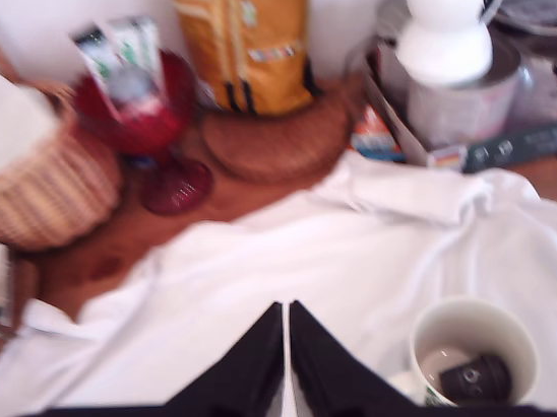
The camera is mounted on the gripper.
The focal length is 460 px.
Q: depth of point (386, 105)
A: about 585 mm
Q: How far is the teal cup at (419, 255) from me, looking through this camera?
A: not in frame
